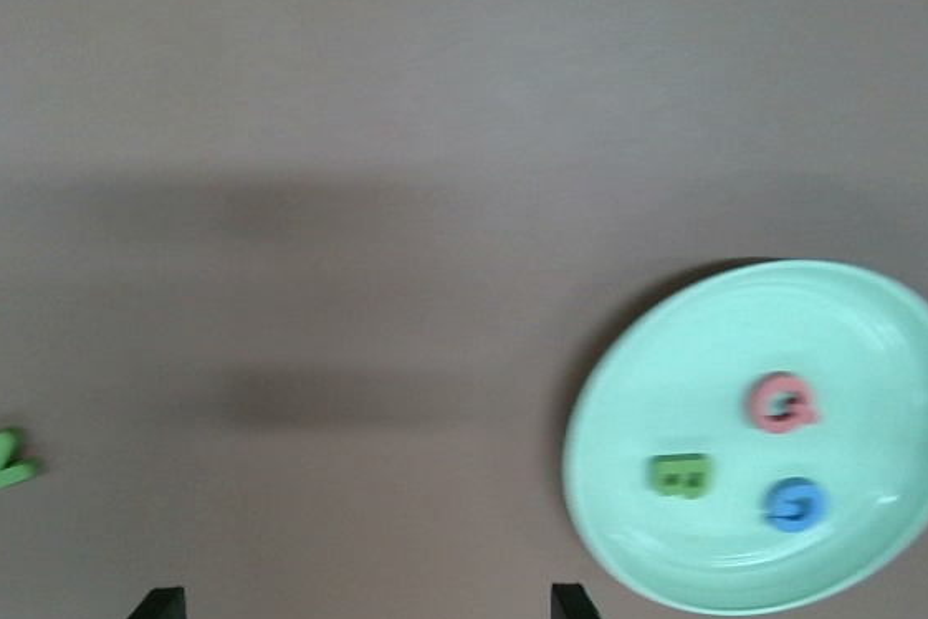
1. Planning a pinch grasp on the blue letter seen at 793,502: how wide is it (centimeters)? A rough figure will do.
3 centimeters
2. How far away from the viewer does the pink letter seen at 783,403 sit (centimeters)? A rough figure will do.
33 centimeters
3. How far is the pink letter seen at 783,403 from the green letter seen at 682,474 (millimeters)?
63 millimeters
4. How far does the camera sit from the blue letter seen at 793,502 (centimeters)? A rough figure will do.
35 centimeters
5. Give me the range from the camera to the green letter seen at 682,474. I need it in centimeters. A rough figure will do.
34 centimeters
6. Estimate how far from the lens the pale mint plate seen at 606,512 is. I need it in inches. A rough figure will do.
14 inches
